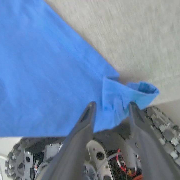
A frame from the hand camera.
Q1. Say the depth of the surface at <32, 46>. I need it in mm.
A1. 167

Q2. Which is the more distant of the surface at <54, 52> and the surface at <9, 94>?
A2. surface at <9, 94>

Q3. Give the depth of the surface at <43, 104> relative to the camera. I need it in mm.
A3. 176

